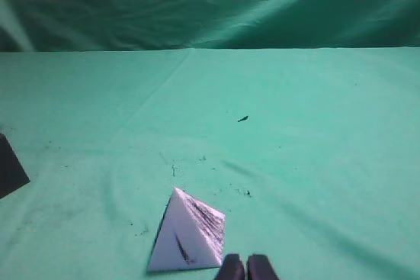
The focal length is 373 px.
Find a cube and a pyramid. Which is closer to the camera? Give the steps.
Cube: pixel (9, 169), depth ≈ 38.7 cm
Pyramid: pixel (188, 233), depth ≈ 28.5 cm
Comparison: 28.5 < 38.7
Closer: pyramid
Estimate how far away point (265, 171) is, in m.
0.374
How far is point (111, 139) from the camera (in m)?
0.466
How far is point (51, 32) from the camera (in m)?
0.781
